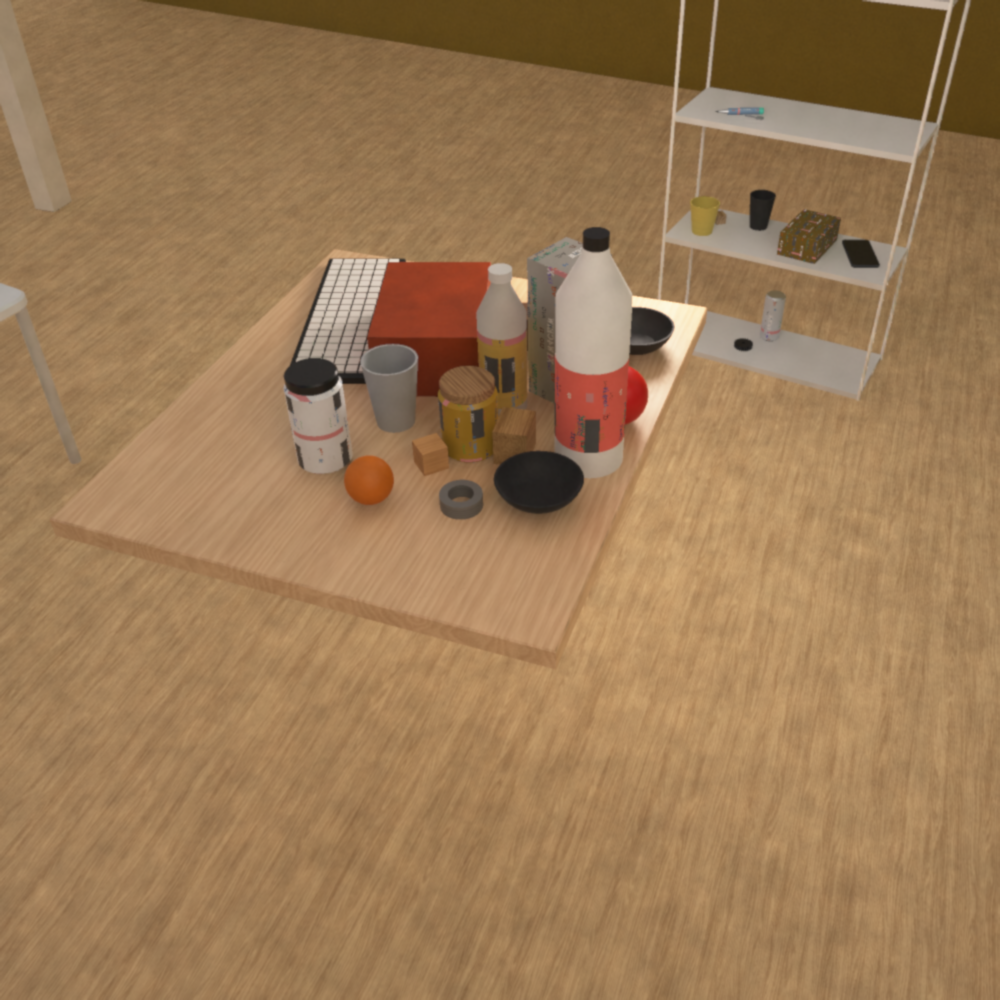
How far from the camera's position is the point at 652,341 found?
5.074ft

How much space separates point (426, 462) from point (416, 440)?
34mm

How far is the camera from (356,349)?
5.012 feet

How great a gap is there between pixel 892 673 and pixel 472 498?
1.14 metres

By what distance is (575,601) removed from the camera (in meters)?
1.15

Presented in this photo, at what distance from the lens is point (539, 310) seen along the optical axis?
1.36 m

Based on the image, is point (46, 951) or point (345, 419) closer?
point (345, 419)

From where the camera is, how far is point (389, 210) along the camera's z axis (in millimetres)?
3641

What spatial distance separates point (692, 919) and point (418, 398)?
921 millimetres

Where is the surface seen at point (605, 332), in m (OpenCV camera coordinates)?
(0.119, -0.189, 1.177)

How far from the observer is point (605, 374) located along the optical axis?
3.983ft

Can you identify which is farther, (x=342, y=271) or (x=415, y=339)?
(x=342, y=271)

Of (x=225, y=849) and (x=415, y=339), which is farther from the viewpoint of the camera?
(x=225, y=849)

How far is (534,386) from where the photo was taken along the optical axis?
1.45m

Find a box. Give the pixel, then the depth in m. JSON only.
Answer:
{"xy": [431, 315], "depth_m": 1.440}

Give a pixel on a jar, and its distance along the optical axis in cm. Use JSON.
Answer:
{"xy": [468, 413], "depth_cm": 128.6}

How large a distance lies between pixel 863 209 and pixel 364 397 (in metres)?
2.66

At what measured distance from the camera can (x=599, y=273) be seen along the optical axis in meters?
1.15

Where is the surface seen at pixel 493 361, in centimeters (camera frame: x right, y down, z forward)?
(-0.8, -18.0, 136.0)
